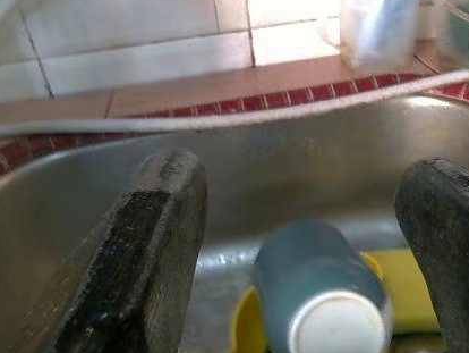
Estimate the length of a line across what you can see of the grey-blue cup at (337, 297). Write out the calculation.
Physical span ≈ 7.3 cm
Edge pixels: (262, 316), (383, 286)
Span in the image = √((383 − 262)² + (316 − 286)²) = 125 px
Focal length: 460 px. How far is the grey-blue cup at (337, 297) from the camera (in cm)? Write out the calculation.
Depth = focal length × physical span / span in the image = 460 × 7.3 / 125 = 26.9 cm
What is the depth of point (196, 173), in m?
0.09
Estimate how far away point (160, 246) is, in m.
0.07
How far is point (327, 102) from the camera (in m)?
0.36
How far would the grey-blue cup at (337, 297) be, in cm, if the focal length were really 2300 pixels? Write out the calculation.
Depth = focal length × physical span / span in the image = 2300 × 7.3 / 125 = 134.3 cm
